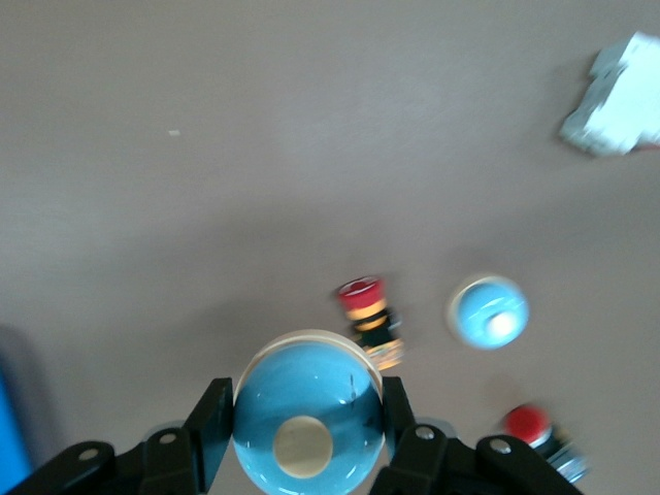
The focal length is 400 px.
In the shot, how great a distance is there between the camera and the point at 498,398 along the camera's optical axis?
38.6 cm

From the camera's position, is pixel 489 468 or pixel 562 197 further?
pixel 562 197

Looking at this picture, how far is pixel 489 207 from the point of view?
0.350 m

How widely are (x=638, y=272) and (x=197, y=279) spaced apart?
40.3 cm

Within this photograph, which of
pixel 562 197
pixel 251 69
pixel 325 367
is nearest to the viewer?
pixel 325 367

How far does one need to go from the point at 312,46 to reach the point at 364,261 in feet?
0.603

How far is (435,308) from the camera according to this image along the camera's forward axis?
367 millimetres

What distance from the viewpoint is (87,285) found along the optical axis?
355 mm

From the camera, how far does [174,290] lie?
35.8cm

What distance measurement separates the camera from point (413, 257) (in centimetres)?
35.7

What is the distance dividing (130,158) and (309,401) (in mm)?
288

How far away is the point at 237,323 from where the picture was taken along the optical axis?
365mm

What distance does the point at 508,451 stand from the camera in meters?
0.101

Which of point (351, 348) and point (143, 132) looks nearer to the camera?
point (351, 348)

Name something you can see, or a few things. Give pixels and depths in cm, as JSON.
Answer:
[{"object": "blue bell", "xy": [307, 419], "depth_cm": 13.1}]

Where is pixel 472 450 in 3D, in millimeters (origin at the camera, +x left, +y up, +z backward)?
(-40, -57, -113)

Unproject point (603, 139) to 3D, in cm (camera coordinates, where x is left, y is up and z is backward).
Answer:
(-21.1, 8.5, -30.7)

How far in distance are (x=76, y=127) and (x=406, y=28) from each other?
28.4 centimetres
